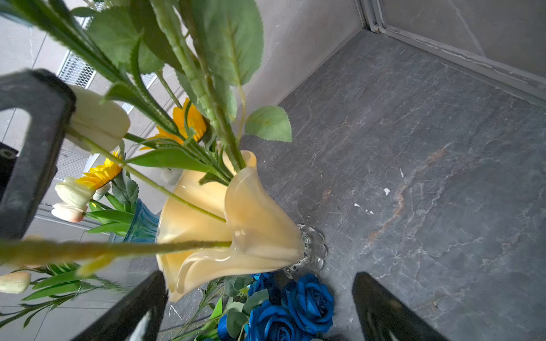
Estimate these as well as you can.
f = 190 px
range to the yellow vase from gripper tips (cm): 10.1
